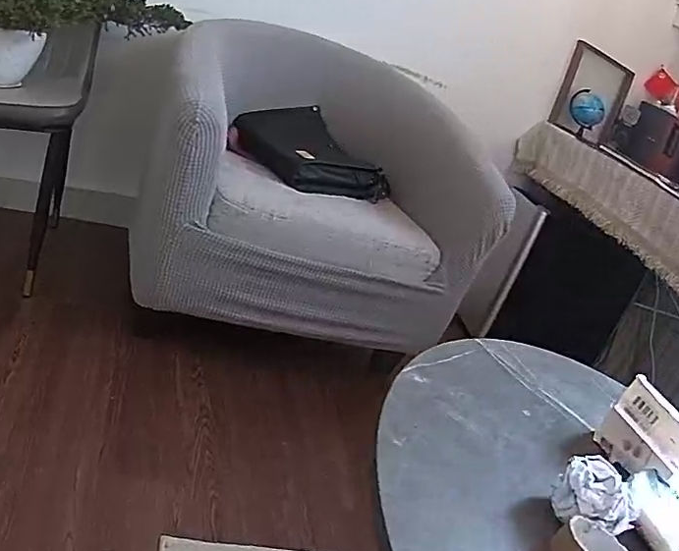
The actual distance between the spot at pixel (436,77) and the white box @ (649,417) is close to 144.5 cm.
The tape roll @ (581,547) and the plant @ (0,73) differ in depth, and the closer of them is the tape roll.
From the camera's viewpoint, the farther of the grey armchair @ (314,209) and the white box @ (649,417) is the grey armchair.
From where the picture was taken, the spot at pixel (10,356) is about 101.3 cm away.
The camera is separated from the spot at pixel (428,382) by 39.6 cm.
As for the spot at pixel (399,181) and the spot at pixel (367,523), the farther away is the spot at pixel (399,181).
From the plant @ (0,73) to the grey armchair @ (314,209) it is 73.4 cm.
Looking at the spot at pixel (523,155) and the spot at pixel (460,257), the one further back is the spot at pixel (523,155).
